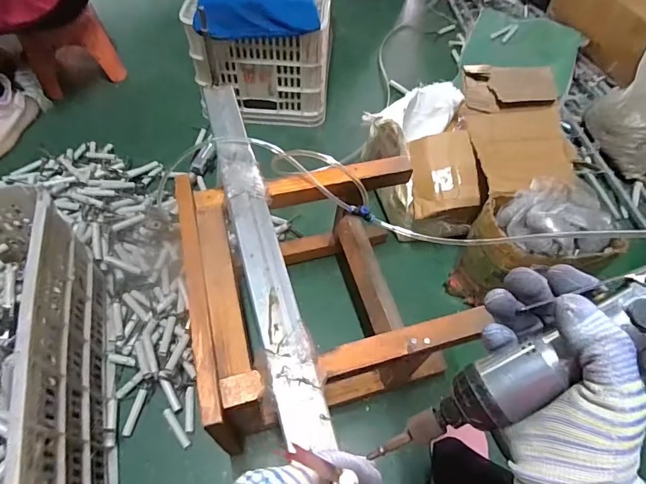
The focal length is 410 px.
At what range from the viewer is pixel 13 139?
45.43 inches

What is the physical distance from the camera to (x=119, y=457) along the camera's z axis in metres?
0.704

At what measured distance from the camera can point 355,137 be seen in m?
1.159

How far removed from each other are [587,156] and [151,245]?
1.146m

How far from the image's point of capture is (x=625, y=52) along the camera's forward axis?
3.991 ft

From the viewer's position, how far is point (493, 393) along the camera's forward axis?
0.822 ft

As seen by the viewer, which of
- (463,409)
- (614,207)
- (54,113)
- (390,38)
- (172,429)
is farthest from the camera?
(390,38)

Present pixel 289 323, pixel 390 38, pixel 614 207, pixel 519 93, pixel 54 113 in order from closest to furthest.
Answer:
pixel 289 323 → pixel 519 93 → pixel 614 207 → pixel 54 113 → pixel 390 38

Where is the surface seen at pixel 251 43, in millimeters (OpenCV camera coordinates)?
(-175, -486, 1008)

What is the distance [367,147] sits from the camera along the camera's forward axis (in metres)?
1.052

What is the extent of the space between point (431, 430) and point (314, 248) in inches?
24.91

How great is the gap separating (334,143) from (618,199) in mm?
738

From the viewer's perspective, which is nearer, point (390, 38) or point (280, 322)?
point (280, 322)

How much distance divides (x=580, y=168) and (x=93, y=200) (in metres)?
1.201

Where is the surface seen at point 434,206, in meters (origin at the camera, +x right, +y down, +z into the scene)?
(0.232, -0.074, 0.859)

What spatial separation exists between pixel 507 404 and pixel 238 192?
0.499 metres

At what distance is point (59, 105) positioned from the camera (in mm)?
1223

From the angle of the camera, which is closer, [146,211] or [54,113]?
[146,211]

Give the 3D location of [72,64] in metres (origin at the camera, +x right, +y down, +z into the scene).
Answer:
(-0.746, -0.528, 1.226)

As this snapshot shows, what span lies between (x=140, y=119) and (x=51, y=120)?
25.4 cm

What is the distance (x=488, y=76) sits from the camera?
0.880m

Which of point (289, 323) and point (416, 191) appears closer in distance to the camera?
point (289, 323)

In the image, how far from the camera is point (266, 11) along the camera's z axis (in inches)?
36.23
